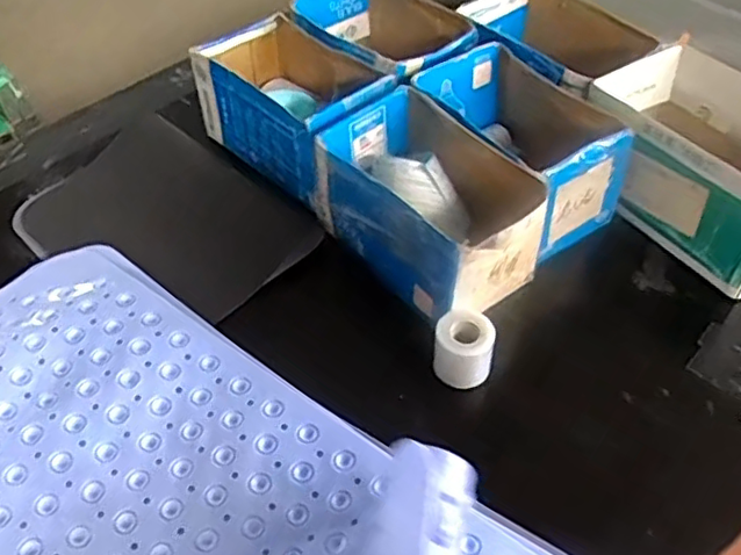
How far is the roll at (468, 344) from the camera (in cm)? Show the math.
Endpoints: (464, 309), (464, 390)
True size ~ 9.3 cm
Size in the image = 390 - 309 = 81 px
Focal length ~ 680 px
Depth = focal length * true size / size in the image = 680 * 9.3 / 81 = 78.1 cm
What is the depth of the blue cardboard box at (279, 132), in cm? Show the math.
Endpoints: (190, 49), (396, 85)
True size ~ 31.9 cm
Size in the image = sqrt((396 - 190)**2 + (85 - 49)**2) = 209 px
Depth = focal length * true size / size in the image = 680 * 31.9 / 209 = 103.8 cm
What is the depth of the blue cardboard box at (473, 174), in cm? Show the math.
Endpoints: (319, 133), (528, 283)
True size ~ 32.7 cm
Size in the image = sqrt((528 - 319)**2 + (283 - 133)**2) = 257 px
Depth = focal length * true size / size in the image = 680 * 32.7 / 257 = 86.5 cm
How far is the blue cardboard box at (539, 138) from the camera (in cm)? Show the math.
Endpoints: (475, 47), (602, 226)
True size ~ 30.3 cm
Size in the image = sqrt((602 - 475)**2 + (226 - 47)**2) = 219 px
Depth = focal length * true size / size in the image = 680 * 30.3 / 219 = 94.1 cm
